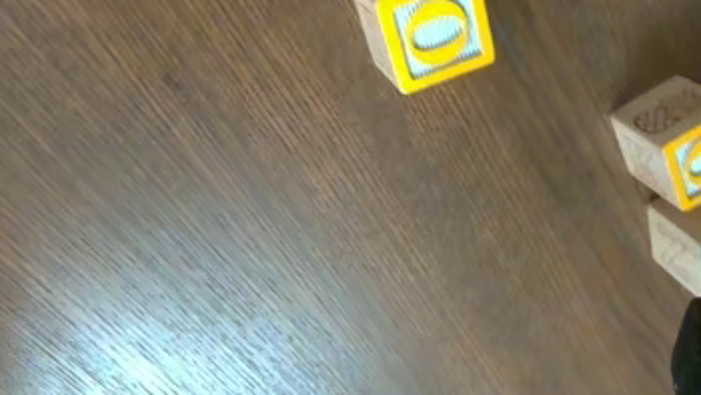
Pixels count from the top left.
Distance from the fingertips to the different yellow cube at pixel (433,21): 11 cm.
